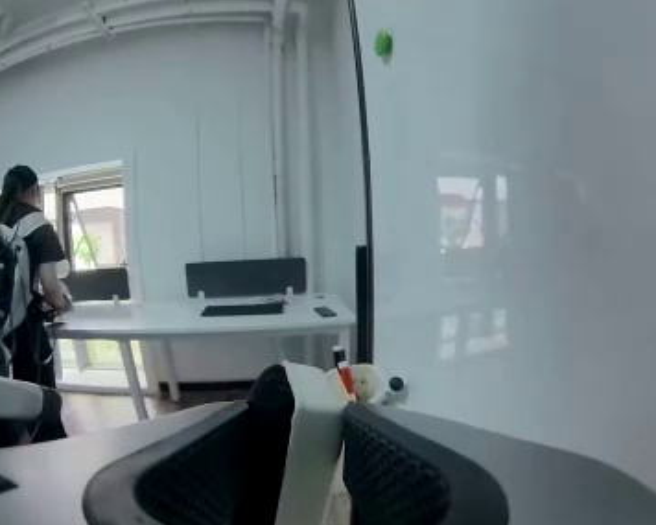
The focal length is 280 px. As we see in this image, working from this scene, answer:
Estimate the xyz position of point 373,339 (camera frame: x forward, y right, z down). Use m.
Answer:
(0.370, 0.062, 0.105)

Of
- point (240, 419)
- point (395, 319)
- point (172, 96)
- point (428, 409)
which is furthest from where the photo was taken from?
point (172, 96)

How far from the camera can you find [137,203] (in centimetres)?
168.7

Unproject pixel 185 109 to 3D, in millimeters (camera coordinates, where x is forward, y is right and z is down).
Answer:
(1693, -997, -1097)

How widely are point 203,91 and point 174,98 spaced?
0.222 metres

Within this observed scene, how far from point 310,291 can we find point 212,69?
5.804 ft

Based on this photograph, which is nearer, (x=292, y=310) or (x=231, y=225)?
(x=292, y=310)

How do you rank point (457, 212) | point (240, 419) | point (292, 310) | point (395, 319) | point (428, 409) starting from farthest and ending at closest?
point (292, 310)
point (395, 319)
point (428, 409)
point (457, 212)
point (240, 419)

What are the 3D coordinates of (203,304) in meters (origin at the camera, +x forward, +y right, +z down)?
(1.596, -0.759, 0.260)

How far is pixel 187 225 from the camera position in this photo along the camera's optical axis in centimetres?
176.5

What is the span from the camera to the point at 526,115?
4.47 inches

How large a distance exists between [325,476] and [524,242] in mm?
141

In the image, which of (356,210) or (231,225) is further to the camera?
(231,225)

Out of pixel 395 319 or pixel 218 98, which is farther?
pixel 218 98

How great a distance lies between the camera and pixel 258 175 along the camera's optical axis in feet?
5.977

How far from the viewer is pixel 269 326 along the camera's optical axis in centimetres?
124.5

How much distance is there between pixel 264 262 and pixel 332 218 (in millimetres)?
552

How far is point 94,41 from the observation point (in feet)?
4.780

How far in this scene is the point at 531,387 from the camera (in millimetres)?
121

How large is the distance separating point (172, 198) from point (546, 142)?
204.2 centimetres

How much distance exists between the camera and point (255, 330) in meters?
1.234

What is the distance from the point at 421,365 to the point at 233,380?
197.6 cm

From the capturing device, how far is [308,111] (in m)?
1.805
